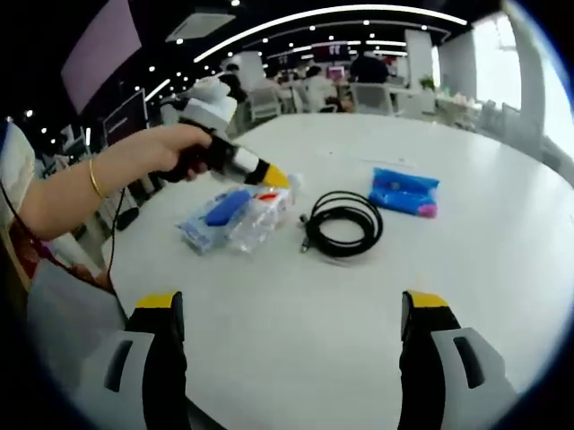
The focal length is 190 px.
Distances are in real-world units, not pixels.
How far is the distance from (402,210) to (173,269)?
0.397 meters

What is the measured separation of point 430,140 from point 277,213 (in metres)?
0.618

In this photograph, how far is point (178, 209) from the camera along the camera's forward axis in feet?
1.376

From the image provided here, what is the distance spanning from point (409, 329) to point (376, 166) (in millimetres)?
410

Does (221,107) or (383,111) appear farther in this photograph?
(383,111)

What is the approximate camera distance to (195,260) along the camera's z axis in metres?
0.278

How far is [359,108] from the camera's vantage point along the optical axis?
1.798m

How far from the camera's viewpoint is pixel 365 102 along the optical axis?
1.680m

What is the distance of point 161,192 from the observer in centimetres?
54.1

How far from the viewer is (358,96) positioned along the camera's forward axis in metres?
1.673

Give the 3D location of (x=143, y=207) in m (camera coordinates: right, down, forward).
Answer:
(-0.474, -0.012, 0.483)

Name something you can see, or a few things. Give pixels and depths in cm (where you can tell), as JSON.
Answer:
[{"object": "packet", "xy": [404, 193], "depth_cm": 29.1}, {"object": "bottle", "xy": [260, 214], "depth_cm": 27.4}, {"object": "cable", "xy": [341, 225]}]

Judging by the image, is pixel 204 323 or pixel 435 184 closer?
pixel 204 323

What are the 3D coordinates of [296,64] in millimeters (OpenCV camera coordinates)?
(103, -2529, 2574)

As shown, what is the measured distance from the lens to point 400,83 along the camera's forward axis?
3560mm

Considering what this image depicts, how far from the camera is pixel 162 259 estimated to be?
0.951 feet

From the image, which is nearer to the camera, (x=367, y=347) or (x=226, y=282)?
(x=367, y=347)

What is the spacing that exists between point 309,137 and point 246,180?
1.558 feet
